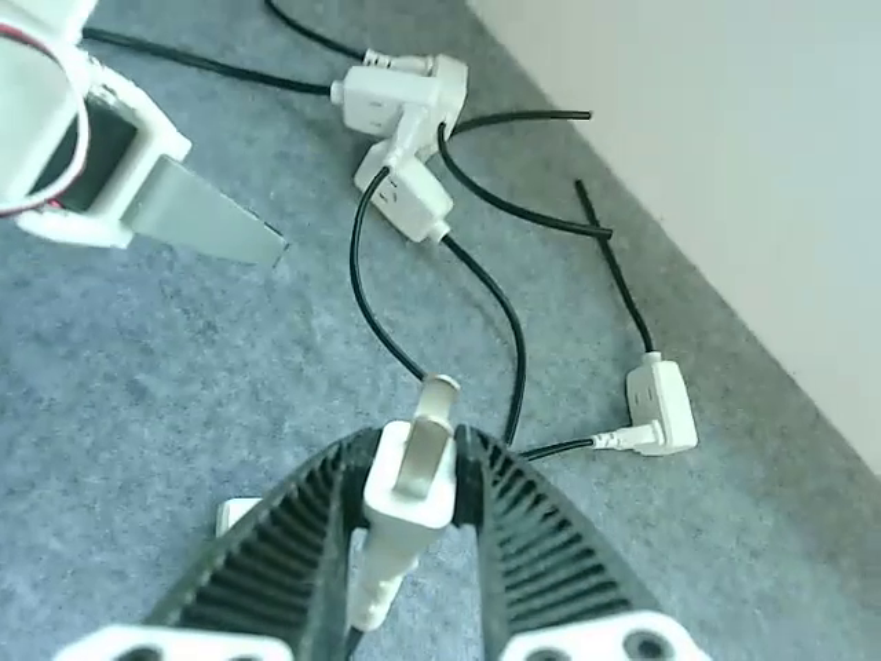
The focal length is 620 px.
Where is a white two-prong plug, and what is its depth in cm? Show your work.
Pixel: (409, 485)
Edges: (413, 497), (444, 377)
Span in the image = √((444 - 413)² + (497 - 377)²) = 124 px
Physical span ≈ 2.3 cm
Depth = focal length × physical span / span in the image = 620 × 2.3 / 124 = 11.5 cm
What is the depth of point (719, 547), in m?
0.350
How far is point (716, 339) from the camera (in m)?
0.425
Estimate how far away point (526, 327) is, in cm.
34.7
